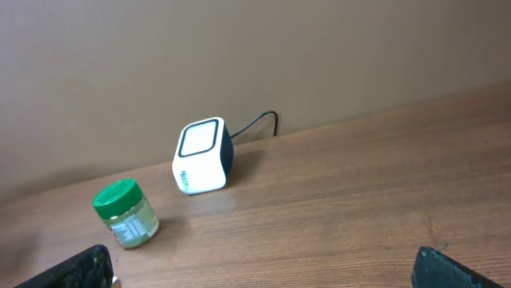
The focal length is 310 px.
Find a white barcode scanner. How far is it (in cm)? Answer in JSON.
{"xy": [204, 151], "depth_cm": 52.3}
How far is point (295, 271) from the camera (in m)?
0.33
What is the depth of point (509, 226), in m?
0.29
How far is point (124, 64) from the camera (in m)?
0.63
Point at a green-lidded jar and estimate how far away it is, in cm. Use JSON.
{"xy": [121, 204], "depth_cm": 42.5}
